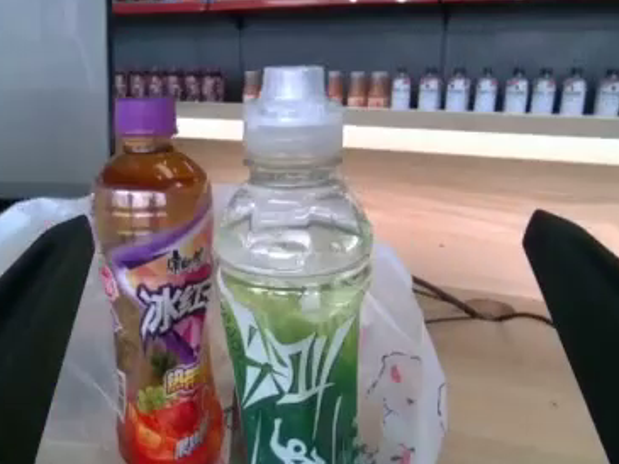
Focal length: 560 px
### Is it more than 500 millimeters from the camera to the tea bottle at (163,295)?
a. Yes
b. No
b. No

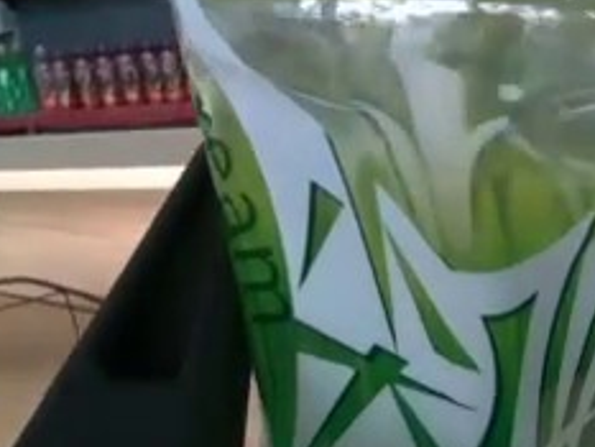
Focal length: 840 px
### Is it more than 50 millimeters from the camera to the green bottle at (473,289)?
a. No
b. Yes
b. Yes

